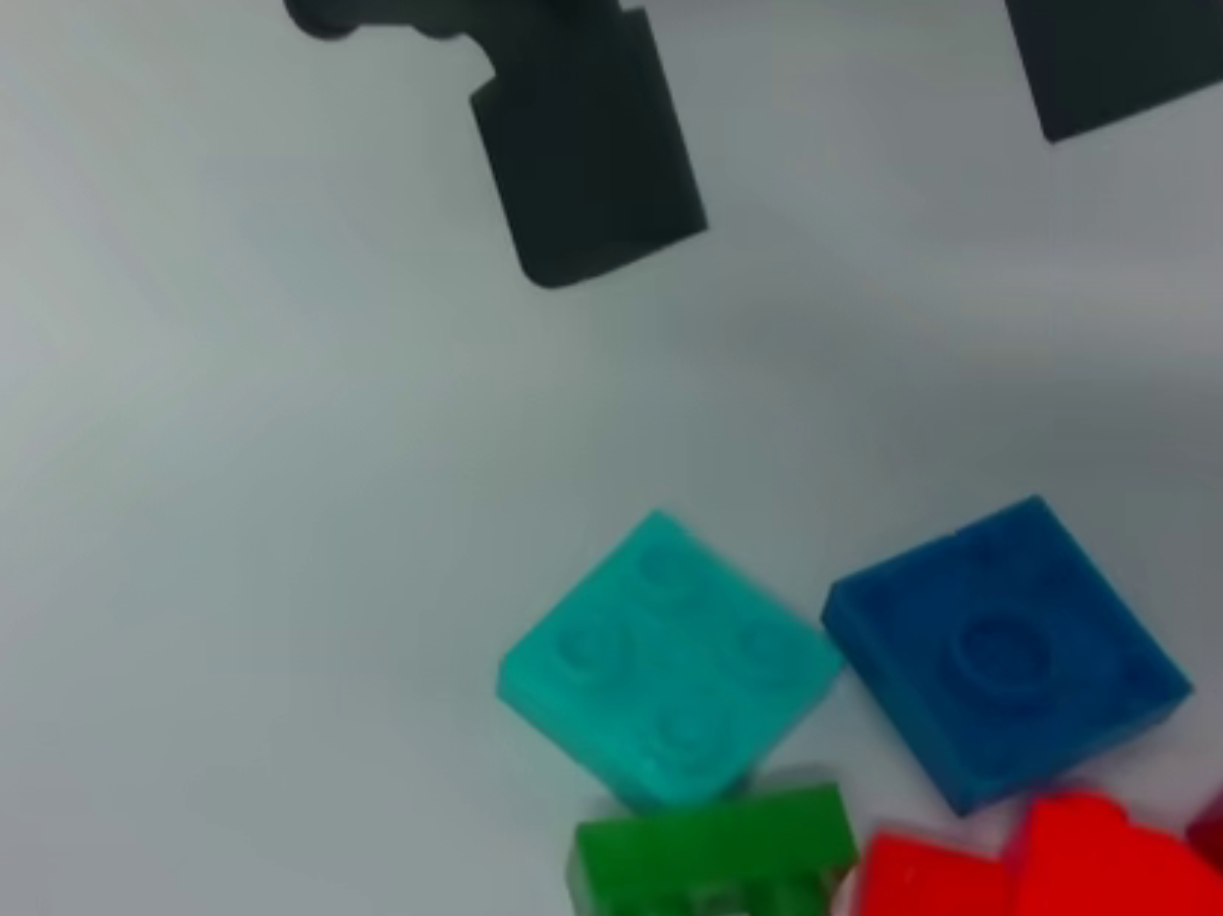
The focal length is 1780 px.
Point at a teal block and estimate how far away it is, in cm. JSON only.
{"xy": [667, 670], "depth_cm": 22.2}
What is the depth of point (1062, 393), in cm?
25.4
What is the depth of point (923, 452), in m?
0.249
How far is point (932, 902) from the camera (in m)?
0.207
